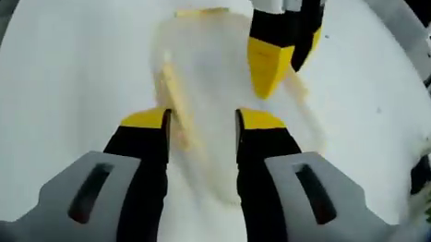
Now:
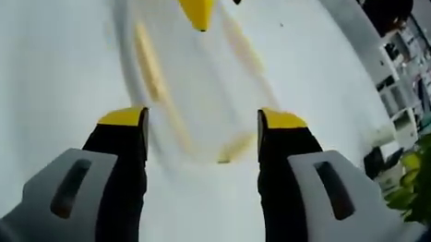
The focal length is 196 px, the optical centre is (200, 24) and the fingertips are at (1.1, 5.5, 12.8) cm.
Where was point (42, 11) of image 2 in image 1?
[73, 51]
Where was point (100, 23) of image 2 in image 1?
[131, 59]
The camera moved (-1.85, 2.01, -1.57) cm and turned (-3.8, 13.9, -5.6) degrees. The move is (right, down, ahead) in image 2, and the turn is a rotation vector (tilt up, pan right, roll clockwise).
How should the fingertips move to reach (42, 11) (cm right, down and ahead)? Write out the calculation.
Match in image 1: (73, 51)
Lens distortion: too large to triangulate
Depth ~ 17.7 cm
Right of the camera ~ -18.8 cm
Down from the camera ~ -1.5 cm
From the fingertips = (right, down, depth) - fingertips = (-18.8, -1.5, 17.7) - (1.1, 5.5, 12.8) = (-19.9, -7.0, 4.9) cm
Would closing now pinch that exact spot? no
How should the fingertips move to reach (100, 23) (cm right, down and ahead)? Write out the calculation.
Match in image 1: (131, 59)
Lens distortion: too large to triangulate
Depth ~ 21.3 cm
Right of the camera ~ -12.0 cm
Down from the camera ~ -0.1 cm
From the fingertips = (right, down, depth) - fingertips = (-12.0, -0.1, 21.3) - (1.1, 5.5, 12.8) = (-13.1, -5.6, 8.5) cm
Would closing now pinch that exact spot? no
